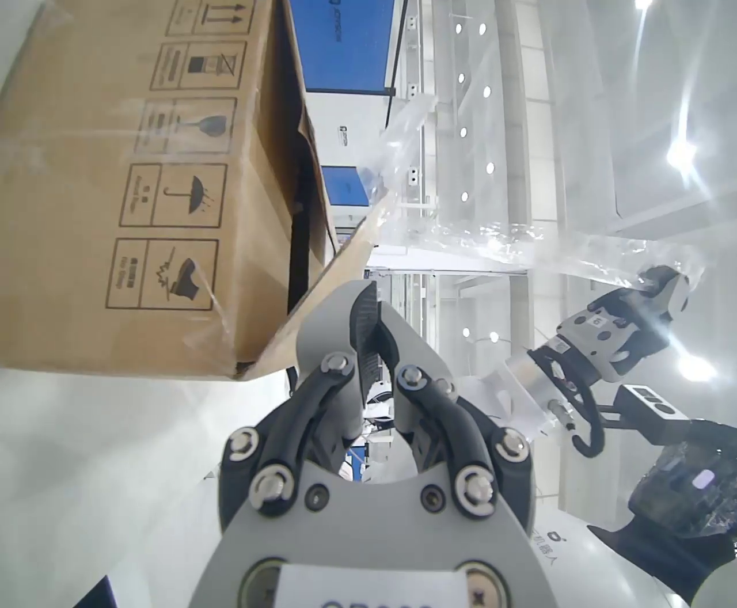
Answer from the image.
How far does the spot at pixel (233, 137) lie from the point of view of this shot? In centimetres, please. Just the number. 13.2
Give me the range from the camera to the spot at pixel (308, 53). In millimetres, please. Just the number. 2261
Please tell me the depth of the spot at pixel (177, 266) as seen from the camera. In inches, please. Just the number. 4.8
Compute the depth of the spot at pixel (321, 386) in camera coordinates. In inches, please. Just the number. 3.3
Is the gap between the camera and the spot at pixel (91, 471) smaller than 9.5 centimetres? No.
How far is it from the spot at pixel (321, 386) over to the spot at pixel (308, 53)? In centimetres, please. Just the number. 312.9
